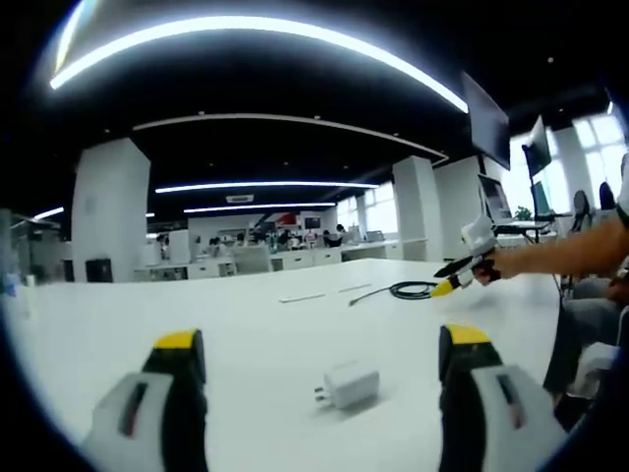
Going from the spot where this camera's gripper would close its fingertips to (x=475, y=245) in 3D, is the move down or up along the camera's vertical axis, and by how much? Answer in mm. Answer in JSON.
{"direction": "up", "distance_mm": 30}

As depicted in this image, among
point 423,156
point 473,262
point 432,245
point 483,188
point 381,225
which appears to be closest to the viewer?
point 473,262

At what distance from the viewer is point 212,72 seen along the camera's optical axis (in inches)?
60.04

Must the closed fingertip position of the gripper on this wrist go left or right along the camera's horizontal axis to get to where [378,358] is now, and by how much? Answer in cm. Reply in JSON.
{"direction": "right", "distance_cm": 8.3}

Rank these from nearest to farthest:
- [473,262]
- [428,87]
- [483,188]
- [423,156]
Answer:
[473,262], [483,188], [428,87], [423,156]

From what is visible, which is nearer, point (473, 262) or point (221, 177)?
point (473, 262)

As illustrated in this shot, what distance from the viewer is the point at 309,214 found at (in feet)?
20.143

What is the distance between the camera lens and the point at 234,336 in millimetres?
328

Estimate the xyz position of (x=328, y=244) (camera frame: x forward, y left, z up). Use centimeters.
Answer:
(366.1, -17.6, -15.9)

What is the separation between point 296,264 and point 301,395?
95.98 inches

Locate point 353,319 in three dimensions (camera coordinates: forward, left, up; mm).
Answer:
(392, -70, -170)

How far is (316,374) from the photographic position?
214mm

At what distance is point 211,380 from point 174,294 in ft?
2.090

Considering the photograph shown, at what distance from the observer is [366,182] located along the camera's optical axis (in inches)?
230.69

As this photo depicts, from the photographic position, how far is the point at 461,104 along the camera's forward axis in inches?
75.48

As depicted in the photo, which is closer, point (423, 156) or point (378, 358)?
point (378, 358)

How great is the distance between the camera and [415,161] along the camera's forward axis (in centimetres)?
410.9

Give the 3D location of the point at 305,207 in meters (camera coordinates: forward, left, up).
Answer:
(6.339, 0.420, 0.842)

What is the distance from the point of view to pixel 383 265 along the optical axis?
1.044 m

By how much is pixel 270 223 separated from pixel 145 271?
13.441 feet

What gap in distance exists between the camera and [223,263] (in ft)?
7.238

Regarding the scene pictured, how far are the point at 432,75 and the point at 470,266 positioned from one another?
97.37 inches

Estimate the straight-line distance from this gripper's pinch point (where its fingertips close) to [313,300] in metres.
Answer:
0.451

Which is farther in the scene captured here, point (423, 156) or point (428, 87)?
point (423, 156)

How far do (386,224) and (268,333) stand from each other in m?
6.021

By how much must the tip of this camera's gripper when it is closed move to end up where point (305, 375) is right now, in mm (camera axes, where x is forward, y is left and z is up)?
(88, 14, -121)

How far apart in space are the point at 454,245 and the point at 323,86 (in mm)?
4876
